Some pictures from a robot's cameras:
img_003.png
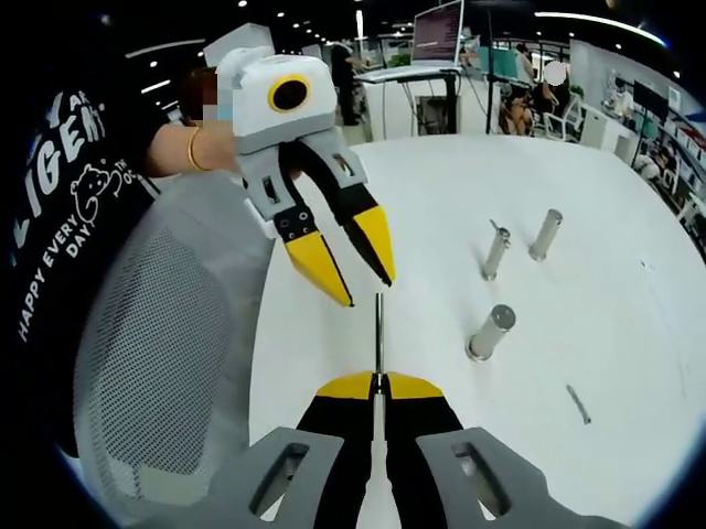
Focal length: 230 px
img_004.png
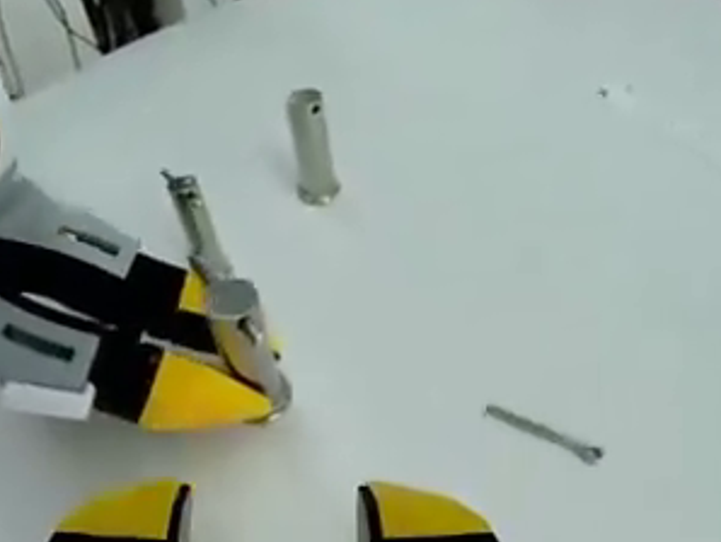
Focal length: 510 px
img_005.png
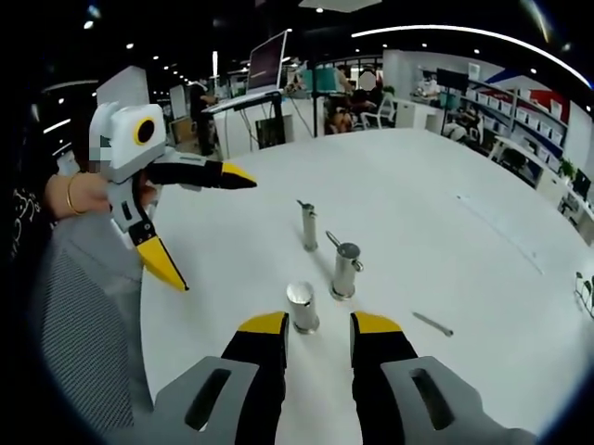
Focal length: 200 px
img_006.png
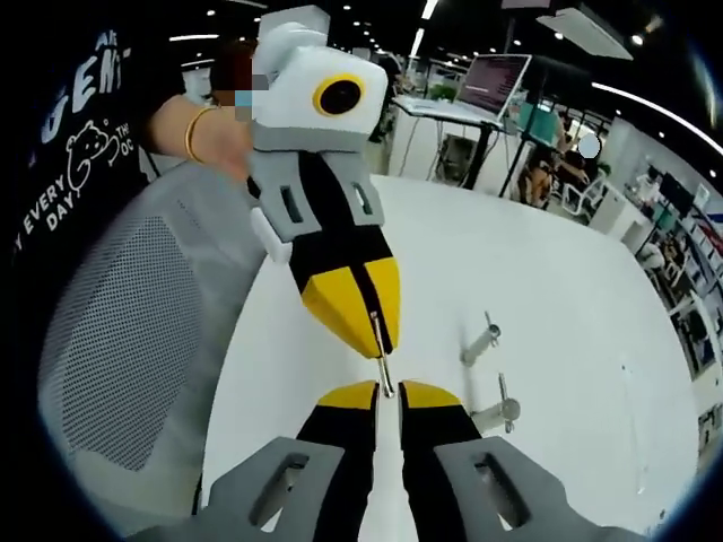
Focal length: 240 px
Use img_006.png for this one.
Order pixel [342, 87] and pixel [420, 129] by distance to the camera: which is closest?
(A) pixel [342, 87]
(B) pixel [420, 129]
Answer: (A) pixel [342, 87]
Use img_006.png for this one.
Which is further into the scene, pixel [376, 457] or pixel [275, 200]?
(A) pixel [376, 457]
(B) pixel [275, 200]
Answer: (A) pixel [376, 457]
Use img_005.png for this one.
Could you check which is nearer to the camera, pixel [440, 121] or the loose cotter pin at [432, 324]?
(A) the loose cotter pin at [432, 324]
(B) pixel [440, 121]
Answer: (A) the loose cotter pin at [432, 324]
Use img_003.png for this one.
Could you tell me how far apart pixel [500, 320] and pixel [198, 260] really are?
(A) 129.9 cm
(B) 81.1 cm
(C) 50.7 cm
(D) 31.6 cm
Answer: (D) 31.6 cm
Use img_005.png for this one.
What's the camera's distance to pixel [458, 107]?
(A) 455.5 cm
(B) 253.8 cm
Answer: (B) 253.8 cm
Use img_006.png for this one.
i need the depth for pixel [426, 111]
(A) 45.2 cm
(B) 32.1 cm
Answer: (A) 45.2 cm
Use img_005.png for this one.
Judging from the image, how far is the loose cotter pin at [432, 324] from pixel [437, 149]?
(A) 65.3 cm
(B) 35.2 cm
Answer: (A) 65.3 cm
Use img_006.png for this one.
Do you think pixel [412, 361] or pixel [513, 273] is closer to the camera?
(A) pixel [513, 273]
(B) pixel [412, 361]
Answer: (B) pixel [412, 361]
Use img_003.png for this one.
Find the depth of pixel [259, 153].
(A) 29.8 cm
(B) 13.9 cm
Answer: (B) 13.9 cm
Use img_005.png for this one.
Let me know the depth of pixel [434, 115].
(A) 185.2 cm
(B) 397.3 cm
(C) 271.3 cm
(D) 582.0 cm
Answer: (C) 271.3 cm
